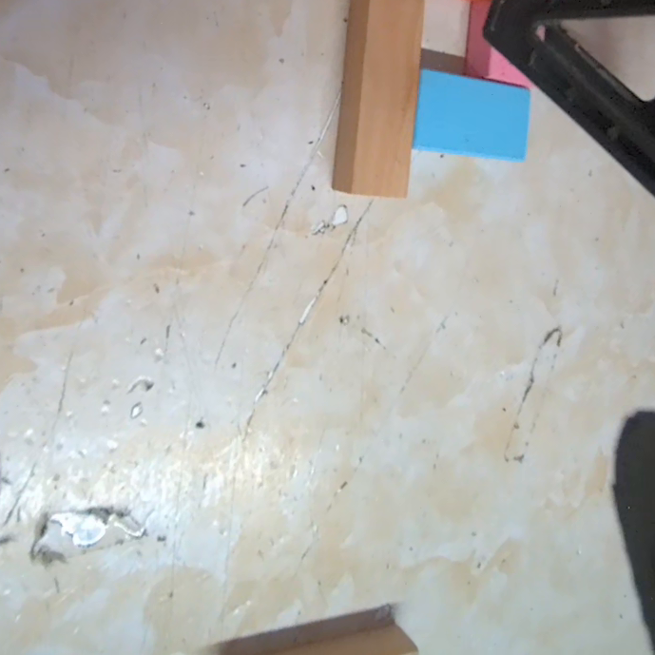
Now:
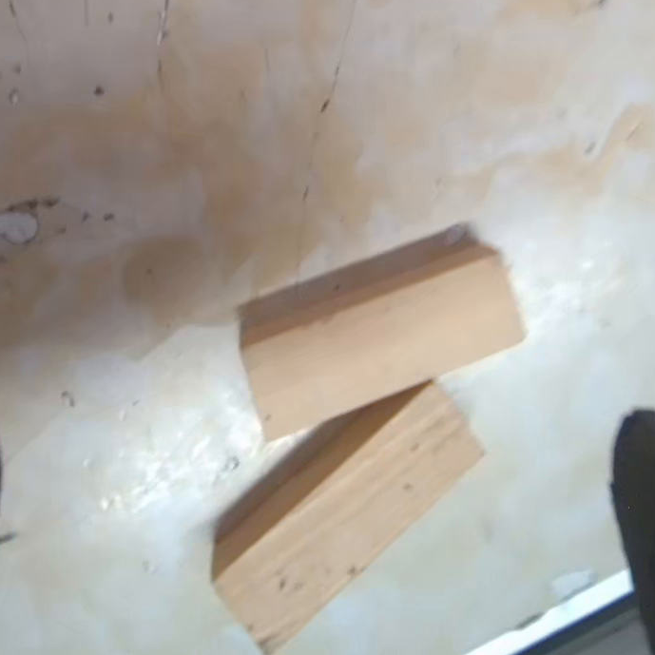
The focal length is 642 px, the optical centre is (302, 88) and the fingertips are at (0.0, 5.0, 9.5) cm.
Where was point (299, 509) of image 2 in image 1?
out of view
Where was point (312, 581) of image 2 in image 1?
out of view
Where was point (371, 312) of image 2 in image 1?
out of view
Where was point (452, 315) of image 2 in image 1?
out of view
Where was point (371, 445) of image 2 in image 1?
out of view
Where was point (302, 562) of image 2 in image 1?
out of view
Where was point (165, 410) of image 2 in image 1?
out of view
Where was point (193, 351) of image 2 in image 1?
out of view
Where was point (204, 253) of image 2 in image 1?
[217, 589]
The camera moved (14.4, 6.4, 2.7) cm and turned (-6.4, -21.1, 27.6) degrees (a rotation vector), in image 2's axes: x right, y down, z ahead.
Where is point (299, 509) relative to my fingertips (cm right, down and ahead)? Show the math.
In image 1: out of view, so can't triangulate
Estimated depth ≈ 16.7 cm
Right of the camera ≈ -0.1 cm
Down from the camera ≈ 10.3 cm
Offset = (right, down, depth) - fingertips = (-0.1, 10.3, 16.7) - (0.0, 5.0, 9.5) = (-0.1, 5.3, 7.2) cm
Is that point where the fingertips would close? no
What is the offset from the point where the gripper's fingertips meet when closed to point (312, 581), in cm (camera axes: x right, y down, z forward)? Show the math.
In image 1: out of view, so can't triangulate
Estimated depth ≈ 16.6 cm
Right of the camera ≈ 0.2 cm
Down from the camera ≈ 12.0 cm
Offset = (right, down, depth) - fingertips = (0.2, 12.0, 16.6) - (0.0, 5.0, 9.5) = (0.2, 7.0, 7.1) cm
Is that point where the fingertips would close? no
